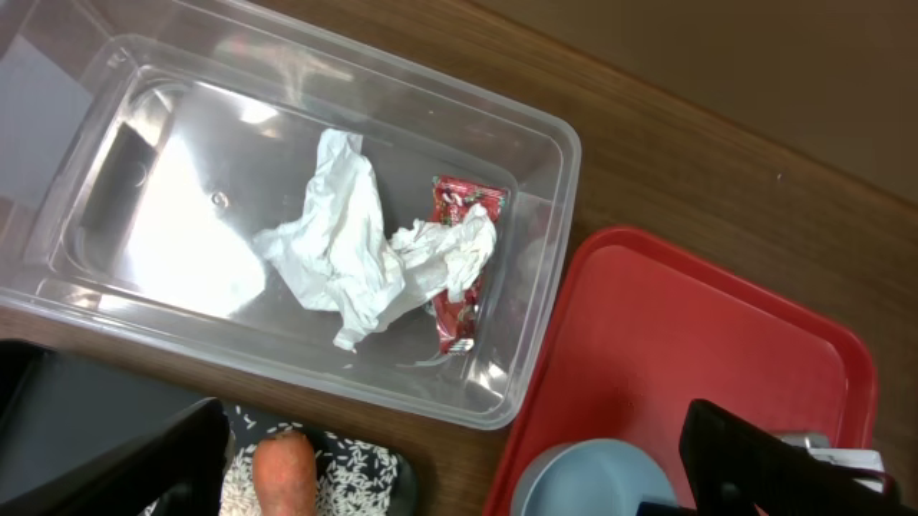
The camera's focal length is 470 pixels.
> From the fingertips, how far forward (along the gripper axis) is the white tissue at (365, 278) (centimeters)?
19
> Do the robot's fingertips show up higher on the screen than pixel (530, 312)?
no
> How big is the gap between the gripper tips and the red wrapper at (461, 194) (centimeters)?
26
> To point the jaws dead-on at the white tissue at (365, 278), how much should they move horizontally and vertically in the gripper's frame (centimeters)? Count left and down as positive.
[+6, +7]
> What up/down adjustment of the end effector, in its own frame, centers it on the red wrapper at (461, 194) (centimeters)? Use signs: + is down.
+4
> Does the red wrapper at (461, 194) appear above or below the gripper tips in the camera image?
above
